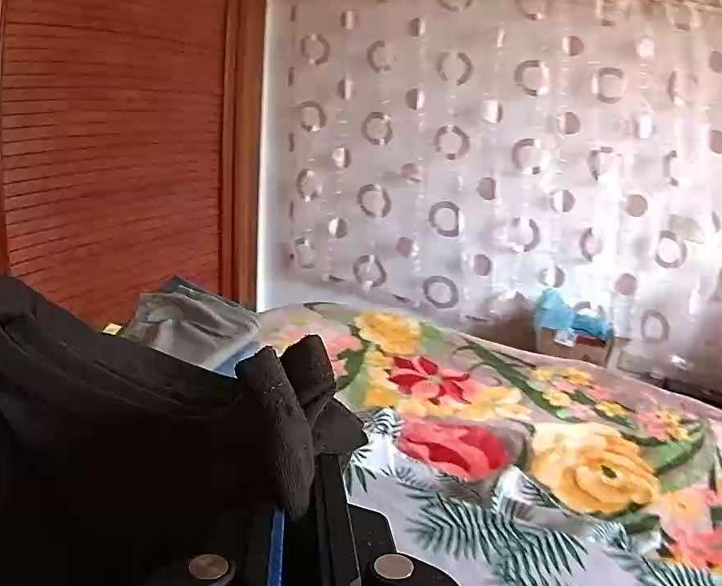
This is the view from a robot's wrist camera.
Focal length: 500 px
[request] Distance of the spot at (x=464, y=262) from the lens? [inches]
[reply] 84.1 inches
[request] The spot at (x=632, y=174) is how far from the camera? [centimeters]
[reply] 176.8 centimeters
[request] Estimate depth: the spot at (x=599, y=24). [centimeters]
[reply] 167.4 centimeters
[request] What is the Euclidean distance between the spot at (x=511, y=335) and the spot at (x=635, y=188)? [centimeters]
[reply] 81.4 centimeters
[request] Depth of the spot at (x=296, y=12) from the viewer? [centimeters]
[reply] 216.6 centimeters
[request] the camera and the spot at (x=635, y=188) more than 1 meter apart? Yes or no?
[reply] Yes
